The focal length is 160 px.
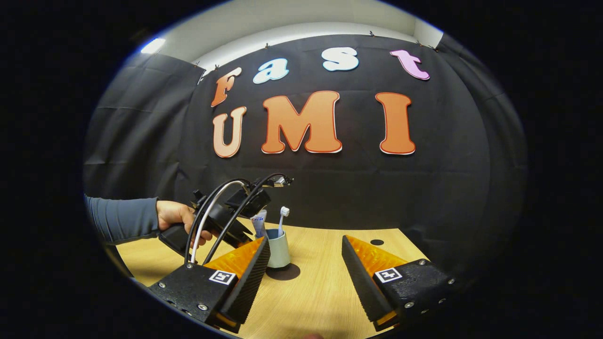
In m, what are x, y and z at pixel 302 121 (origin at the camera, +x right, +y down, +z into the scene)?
(-0.002, -0.244, 0.588)

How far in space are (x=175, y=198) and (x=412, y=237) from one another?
4.635ft

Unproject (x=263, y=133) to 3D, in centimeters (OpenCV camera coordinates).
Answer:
(-18.1, -21.0, 65.1)

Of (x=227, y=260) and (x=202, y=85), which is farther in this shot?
(x=202, y=85)

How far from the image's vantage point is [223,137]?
738 millimetres

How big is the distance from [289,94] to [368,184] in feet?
1.844

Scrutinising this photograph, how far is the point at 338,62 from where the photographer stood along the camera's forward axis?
1.706 feet

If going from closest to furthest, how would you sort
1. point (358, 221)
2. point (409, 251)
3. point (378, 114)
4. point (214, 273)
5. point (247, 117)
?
1. point (214, 273)
2. point (409, 251)
3. point (378, 114)
4. point (358, 221)
5. point (247, 117)

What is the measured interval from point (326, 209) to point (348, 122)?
415mm

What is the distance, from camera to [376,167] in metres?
0.534

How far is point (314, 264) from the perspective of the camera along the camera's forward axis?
0.351 m

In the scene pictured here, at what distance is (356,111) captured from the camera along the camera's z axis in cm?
52.5

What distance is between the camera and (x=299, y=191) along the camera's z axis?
639mm

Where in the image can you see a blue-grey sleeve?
[122, 218]

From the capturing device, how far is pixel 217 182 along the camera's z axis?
2.533 feet

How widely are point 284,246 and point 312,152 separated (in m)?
0.406

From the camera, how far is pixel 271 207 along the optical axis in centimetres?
69.2

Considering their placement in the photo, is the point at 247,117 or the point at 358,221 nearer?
the point at 358,221
